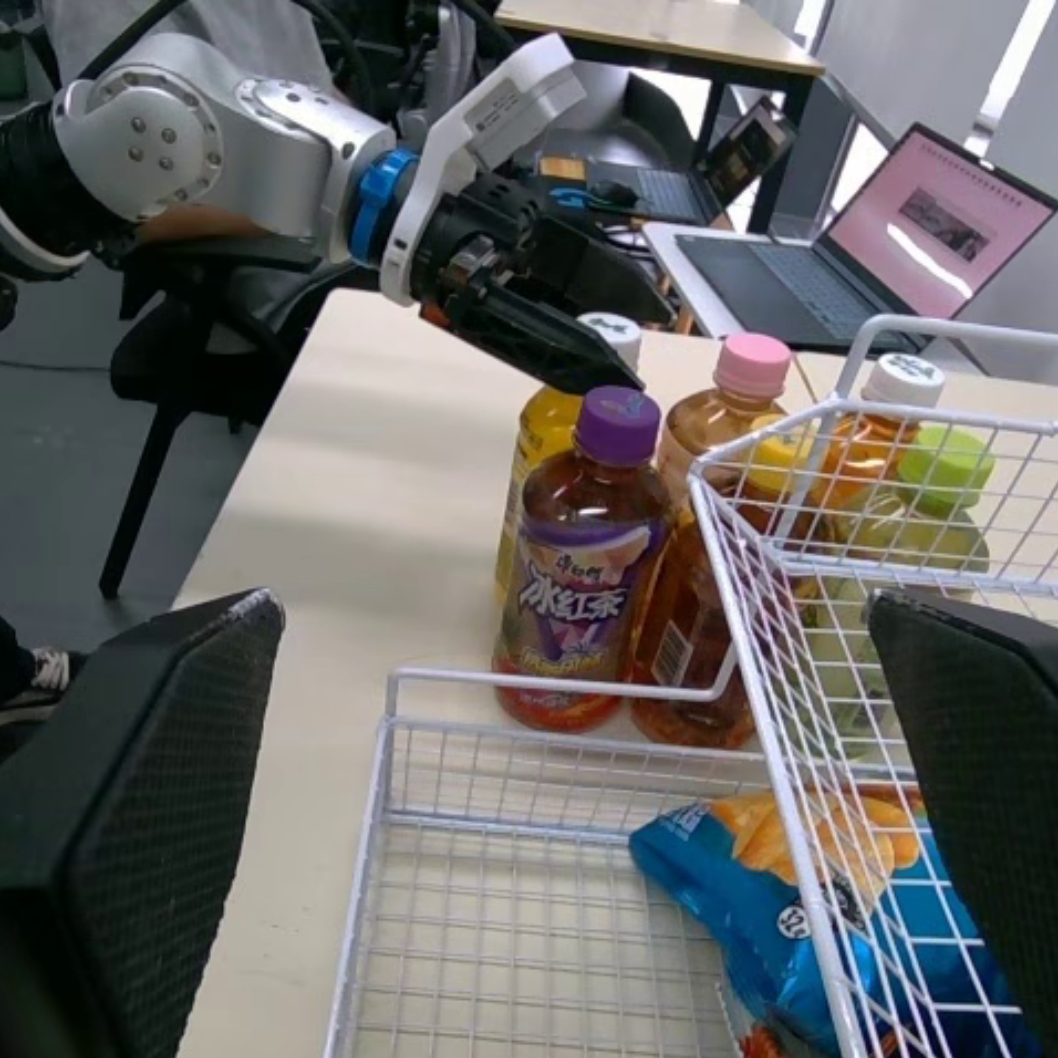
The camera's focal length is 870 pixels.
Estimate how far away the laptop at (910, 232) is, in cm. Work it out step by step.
Actual size: about 35.5 cm
Edges: (734, 316), (1018, 181)
Size in the image = sqrt((1018 - 734)^2 + (316 - 181)^2) = 314 px
Distance = focal length * actual size / size in the image = 870 * 35.5 / 314 = 98.4 cm
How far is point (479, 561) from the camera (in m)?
0.45
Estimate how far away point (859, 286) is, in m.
1.14
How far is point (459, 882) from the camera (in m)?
0.32
